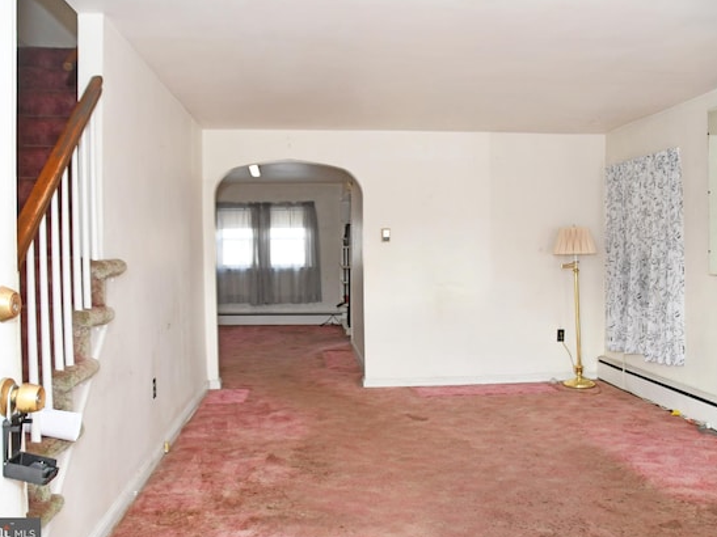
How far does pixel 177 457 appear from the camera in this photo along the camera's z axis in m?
3.53

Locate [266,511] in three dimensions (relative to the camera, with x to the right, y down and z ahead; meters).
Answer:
(-0.44, 1.16, 2.79)

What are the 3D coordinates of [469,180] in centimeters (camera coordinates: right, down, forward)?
(104, -82, 539)

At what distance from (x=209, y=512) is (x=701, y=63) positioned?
364 cm

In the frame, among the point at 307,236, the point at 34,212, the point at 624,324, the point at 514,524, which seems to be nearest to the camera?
the point at 34,212

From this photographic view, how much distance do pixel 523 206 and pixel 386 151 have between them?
1396 mm

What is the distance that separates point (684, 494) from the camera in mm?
2919

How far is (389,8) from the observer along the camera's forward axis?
8.37 feet

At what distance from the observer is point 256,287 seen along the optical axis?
10.1 meters

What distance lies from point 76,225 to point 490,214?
3.90m

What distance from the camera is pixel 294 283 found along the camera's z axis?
33.1 feet

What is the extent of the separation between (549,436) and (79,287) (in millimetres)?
3036

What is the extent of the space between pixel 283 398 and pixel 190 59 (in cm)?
287

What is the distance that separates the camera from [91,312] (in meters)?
2.31

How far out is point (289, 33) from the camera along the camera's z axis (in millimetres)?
2848

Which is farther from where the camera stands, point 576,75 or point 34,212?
point 576,75

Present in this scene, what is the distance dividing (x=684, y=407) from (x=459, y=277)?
210cm

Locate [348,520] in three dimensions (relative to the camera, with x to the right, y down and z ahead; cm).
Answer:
(-5, 117, 269)

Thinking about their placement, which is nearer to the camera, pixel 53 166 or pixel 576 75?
pixel 53 166

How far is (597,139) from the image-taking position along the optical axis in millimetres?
5468

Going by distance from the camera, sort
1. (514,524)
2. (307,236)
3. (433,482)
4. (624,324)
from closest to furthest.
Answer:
(514,524), (433,482), (624,324), (307,236)

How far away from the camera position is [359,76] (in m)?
3.58

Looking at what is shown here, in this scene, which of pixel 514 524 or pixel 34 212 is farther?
pixel 514 524
